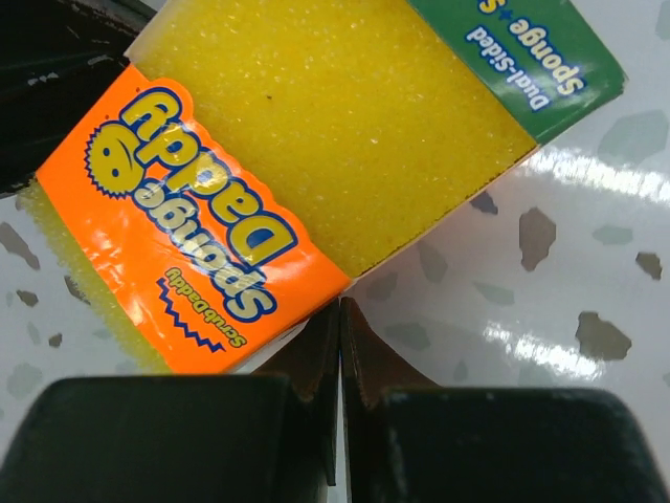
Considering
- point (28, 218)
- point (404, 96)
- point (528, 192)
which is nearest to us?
point (404, 96)

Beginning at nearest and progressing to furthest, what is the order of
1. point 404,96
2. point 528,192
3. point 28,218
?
point 404,96 → point 528,192 → point 28,218

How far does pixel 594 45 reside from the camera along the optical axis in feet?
0.232

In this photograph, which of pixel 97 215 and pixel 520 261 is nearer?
pixel 97 215

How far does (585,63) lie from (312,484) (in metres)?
0.083

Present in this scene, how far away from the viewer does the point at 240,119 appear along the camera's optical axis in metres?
0.086

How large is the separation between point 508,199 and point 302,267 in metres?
0.084

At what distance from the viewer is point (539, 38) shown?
7.2cm

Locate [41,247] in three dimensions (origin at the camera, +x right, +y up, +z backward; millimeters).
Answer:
(-141, 5, -190)

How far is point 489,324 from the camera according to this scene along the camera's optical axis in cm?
14.5

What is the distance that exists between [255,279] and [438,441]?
6.6 centimetres

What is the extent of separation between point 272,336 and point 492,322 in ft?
0.283

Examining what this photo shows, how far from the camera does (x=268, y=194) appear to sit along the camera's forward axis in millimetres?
87

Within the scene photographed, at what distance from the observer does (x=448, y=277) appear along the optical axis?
14.6 centimetres

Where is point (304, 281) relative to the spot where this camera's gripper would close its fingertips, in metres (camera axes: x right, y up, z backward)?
(-0.007, 0.013, 0.061)

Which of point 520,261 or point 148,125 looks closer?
point 148,125

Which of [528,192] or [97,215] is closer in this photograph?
[97,215]

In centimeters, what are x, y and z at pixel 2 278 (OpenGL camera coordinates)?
(-16.7, -1.0, -20.0)

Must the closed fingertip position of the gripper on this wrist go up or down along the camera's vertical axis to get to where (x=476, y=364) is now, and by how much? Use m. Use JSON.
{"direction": "down", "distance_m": 0.021}

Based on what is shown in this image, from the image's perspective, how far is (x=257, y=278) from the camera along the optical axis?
0.090 m

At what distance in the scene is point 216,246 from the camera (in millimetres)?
91

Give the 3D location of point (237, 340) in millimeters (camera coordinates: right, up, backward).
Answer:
(-24, -19, -94)

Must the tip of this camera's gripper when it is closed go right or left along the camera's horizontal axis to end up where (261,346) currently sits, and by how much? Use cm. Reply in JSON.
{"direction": "left", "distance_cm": 1.8}

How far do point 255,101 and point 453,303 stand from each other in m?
0.098

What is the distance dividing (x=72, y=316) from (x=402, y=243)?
0.179 meters

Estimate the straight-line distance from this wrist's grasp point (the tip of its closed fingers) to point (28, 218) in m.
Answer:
0.155

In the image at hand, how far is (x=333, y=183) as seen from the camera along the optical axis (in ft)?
0.277
